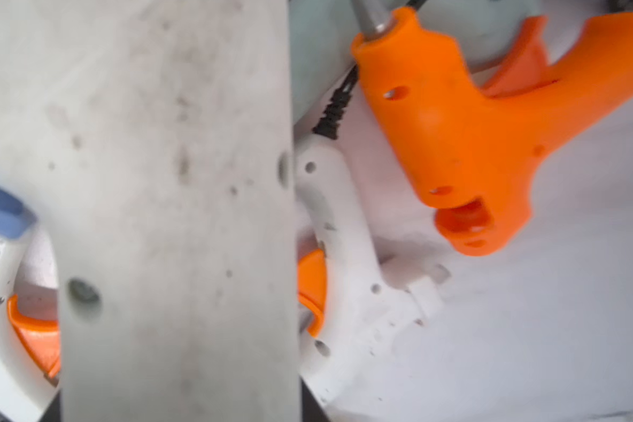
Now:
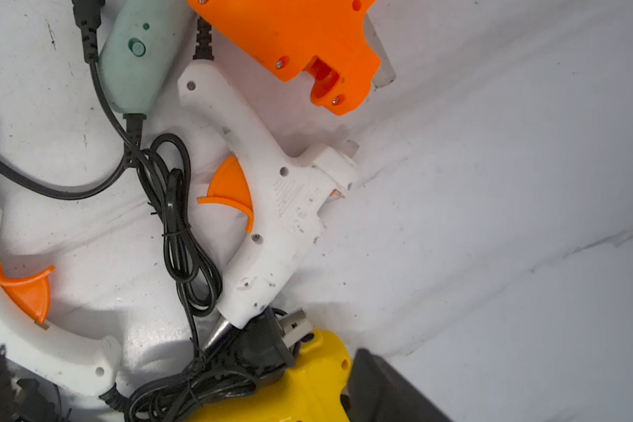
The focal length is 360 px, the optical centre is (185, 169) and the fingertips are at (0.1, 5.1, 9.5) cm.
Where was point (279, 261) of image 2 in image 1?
[339, 378]
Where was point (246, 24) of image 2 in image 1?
[428, 140]
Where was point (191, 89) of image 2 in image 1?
[308, 172]
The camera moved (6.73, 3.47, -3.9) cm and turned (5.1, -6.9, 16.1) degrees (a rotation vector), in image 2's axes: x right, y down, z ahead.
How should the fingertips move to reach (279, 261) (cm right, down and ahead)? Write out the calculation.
Match in image 1: (339, 378)
Lens distortion: small
Corrected for the turn = (339, 378) rotated by (-5.1, 6.9, -16.1) degrees = (469, 375)
Disparity in x = 469 - 279 = 190 px
Pixels from centre = 469 - 185 = 284 px
Depth = (focal length * move right - pixels from centre * move ahead) / disparity = (360 * 6.73 - 284 * (-3.9)) / 190 = (2422.8 - (-1107.6)) / 190 = 3530.4 / 190 = 18.6 cm
Right of the camera ≈ 4.9 cm
Down from the camera ≈ 4.4 cm
From the fingertips = (right, down, depth) - fingertips = (4.9, 4.4, 18.6) - (0.1, 5.1, 9.5) = (4.8, -0.7, 9.1) cm
Between the fingers? no
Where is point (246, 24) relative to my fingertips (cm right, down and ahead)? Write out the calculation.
Match in image 1: (428, 140)
Lens distortion: small
Corrected for the turn = (428, 140) rotated by (-5.1, 6.9, -16.1) degrees = (478, 93)
Disparity in x = 478 - 246 = 232 px
Pixels from centre = 478 - 185 = 293 px
Depth = (focal length * move right - pixels from centre * move ahead) / disparity = (360 * 6.73 - 293 * (-3.9)) / 232 = (2422.8 - (-1142.7)) / 232 = 3565.5 / 232 = 15.4 cm
Right of the camera ≈ 2.6 cm
Down from the camera ≈ -5.8 cm
From the fingertips = (right, down, depth) - fingertips = (2.6, -5.8, 15.4) - (0.1, 5.1, 9.5) = (2.5, -10.9, 5.9) cm
Between the fingers? no
